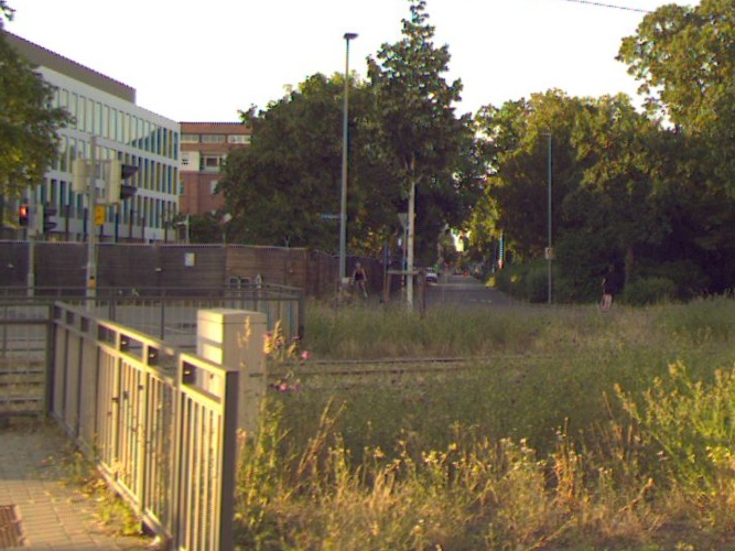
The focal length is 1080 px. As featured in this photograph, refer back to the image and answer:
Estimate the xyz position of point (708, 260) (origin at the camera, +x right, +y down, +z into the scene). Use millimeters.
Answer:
(18708, -802, 57989)

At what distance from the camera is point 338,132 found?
138ft

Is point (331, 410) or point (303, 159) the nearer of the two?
point (331, 410)

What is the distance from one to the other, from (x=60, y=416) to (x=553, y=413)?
3.53 meters

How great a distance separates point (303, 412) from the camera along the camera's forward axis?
7860mm

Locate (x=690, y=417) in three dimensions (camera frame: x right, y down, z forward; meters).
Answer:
(1.71, 0.72, 5.61)

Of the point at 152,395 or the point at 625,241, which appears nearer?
the point at 152,395

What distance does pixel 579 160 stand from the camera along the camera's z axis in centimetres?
5515

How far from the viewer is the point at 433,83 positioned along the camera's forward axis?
1961 centimetres

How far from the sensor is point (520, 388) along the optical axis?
720 centimetres

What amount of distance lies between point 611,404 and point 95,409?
319 centimetres

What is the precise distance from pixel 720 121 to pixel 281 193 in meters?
20.8

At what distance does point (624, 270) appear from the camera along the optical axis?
178 feet

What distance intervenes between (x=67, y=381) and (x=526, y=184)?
62081 mm

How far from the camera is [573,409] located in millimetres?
7646

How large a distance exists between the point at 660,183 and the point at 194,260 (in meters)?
22.7

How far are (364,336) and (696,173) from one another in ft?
121

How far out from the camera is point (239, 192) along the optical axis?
44.7 meters

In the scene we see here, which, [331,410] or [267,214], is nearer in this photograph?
[331,410]

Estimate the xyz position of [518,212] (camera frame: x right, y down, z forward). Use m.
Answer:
(9.96, -4.02, 70.14)

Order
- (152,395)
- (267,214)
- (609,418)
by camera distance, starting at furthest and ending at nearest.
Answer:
(267,214), (609,418), (152,395)

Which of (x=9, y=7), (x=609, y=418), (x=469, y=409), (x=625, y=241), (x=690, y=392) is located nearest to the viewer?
(x=690, y=392)

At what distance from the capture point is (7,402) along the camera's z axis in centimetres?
1057
